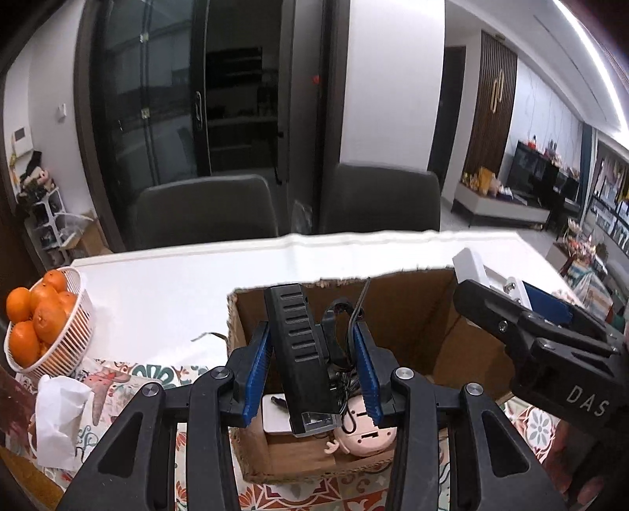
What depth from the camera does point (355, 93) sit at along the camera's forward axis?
972 mm

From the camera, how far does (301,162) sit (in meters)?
1.404

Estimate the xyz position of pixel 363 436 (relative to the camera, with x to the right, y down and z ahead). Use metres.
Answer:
(0.050, 0.164, 0.188)

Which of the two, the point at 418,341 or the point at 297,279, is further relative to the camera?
the point at 297,279

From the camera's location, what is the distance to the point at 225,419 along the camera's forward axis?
0.063 meters

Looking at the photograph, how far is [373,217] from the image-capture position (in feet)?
2.284

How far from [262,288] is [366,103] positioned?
123.2cm

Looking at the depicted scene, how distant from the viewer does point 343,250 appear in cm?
49.5

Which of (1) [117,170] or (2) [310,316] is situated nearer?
(2) [310,316]

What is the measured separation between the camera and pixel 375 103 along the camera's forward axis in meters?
1.014

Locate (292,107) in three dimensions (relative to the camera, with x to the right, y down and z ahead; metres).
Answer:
(-0.113, -0.919, 1.172)

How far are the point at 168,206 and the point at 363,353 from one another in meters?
0.585

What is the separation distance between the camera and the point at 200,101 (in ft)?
3.068

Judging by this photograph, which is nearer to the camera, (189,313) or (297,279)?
(189,313)

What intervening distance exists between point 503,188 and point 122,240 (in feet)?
12.115

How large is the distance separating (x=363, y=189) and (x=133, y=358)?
2.251ft

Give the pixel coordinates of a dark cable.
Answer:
(352, 321)

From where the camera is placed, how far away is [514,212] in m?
2.060

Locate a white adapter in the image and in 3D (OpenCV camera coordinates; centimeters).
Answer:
[275, 412], at (-3.7, 14.9, 21.3)

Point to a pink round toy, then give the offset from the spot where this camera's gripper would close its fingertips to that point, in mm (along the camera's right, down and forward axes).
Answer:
[365, 432], offset (53, 126, 61)
